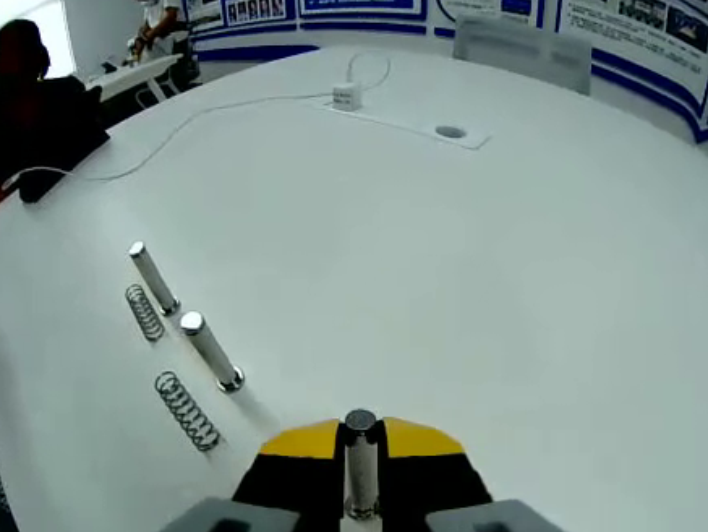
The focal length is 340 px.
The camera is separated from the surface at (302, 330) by 8.1 in.
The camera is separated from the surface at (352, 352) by 7.6 in.
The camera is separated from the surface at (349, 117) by 18.3 in.
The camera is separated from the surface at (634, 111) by 50.0 in.
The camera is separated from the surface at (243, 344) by 7.9 in.
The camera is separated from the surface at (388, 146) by 15.2 in.
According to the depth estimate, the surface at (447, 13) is 65.0 in from the camera.
